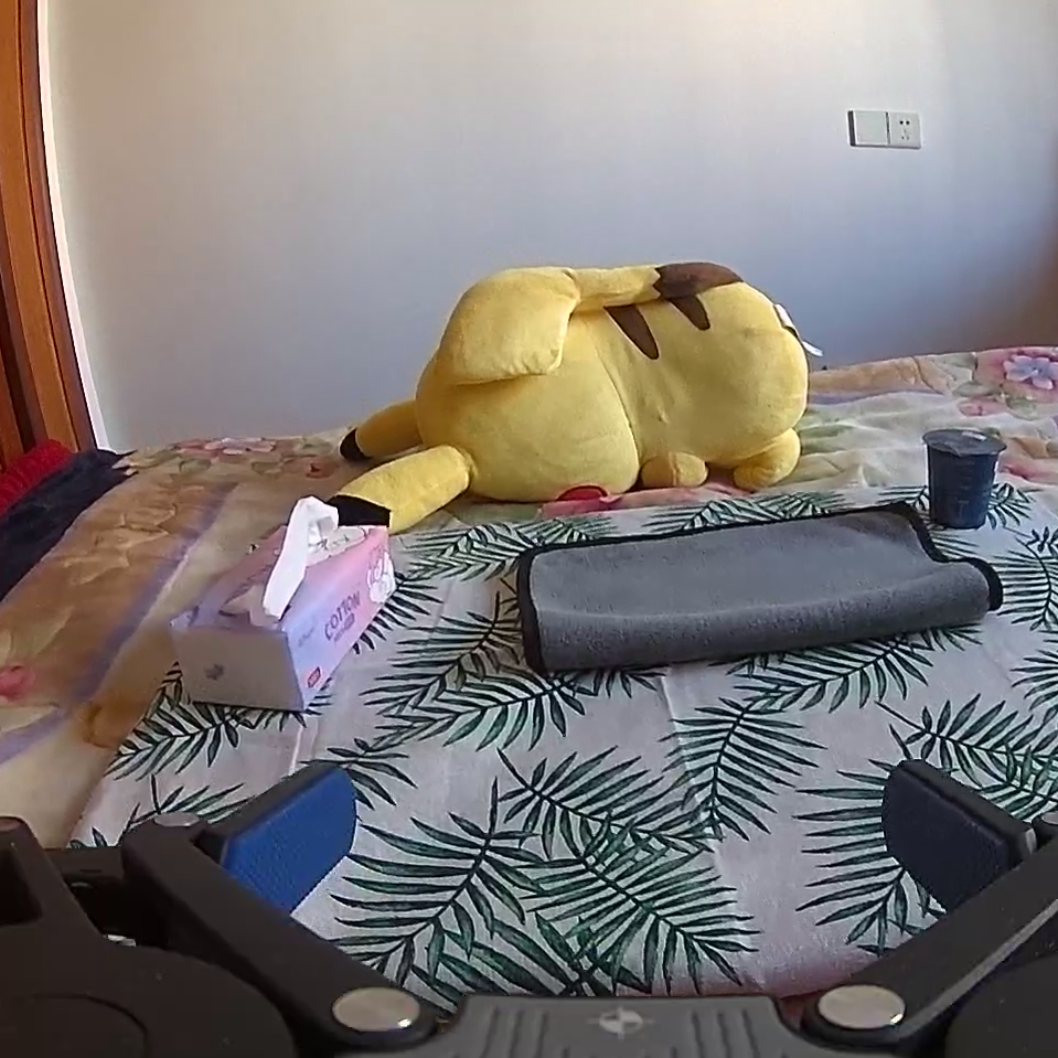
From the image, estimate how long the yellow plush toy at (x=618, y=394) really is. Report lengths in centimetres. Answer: 37.8 cm.
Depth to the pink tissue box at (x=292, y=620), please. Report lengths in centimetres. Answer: 43.1 cm.
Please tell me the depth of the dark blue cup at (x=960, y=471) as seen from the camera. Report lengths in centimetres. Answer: 59.5 cm.
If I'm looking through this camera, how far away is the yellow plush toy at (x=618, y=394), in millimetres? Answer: 758 mm.
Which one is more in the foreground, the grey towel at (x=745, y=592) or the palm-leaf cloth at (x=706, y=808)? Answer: The palm-leaf cloth.
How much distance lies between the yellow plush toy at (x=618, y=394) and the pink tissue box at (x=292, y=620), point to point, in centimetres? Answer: 42.0 cm.
